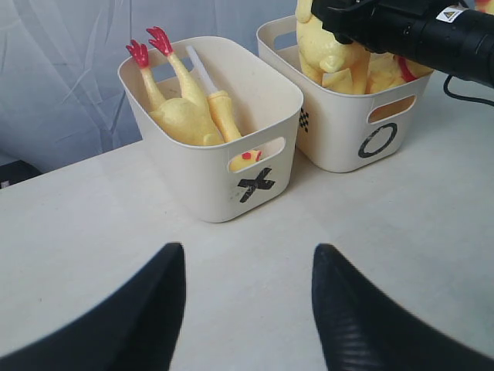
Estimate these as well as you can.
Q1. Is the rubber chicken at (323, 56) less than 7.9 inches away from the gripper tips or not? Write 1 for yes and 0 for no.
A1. 0

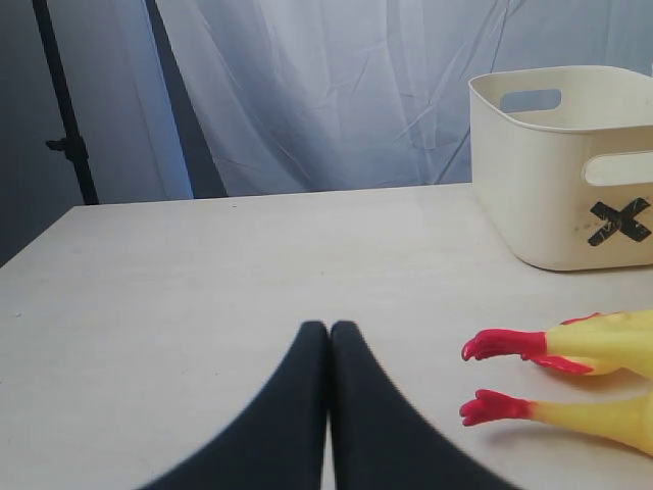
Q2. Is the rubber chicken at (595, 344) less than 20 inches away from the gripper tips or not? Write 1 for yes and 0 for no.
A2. 1

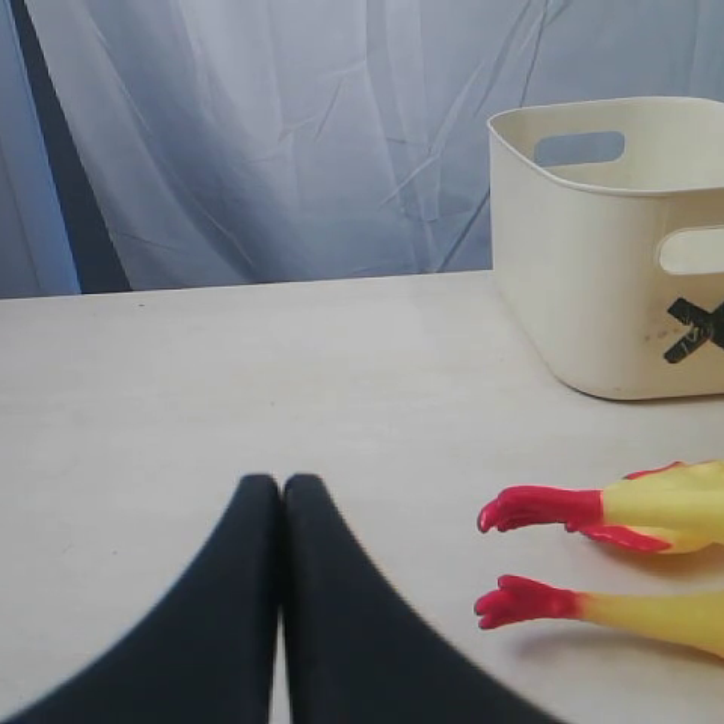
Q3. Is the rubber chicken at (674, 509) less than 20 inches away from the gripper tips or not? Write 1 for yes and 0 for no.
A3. 1

